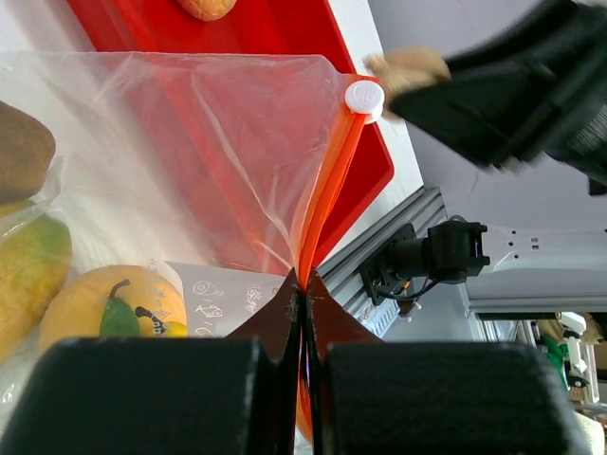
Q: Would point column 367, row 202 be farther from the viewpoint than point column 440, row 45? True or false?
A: false
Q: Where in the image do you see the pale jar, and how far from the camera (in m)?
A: not in frame
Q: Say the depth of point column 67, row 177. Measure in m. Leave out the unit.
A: 0.271
